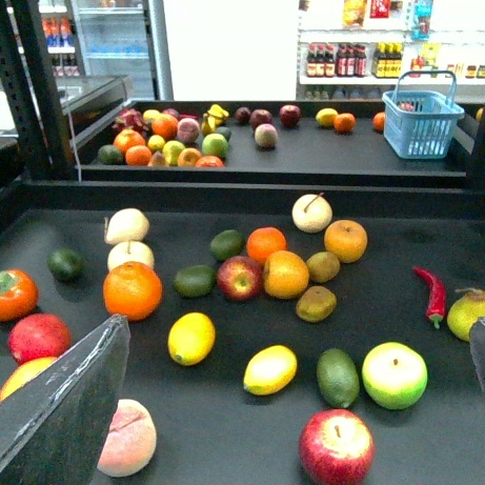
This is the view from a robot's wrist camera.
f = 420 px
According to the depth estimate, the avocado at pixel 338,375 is 55.2 cm from the camera.
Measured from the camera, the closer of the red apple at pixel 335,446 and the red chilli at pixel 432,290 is the red apple.
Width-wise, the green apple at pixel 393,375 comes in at 8.6 cm.
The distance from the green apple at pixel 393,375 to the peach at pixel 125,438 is 33.5 cm.
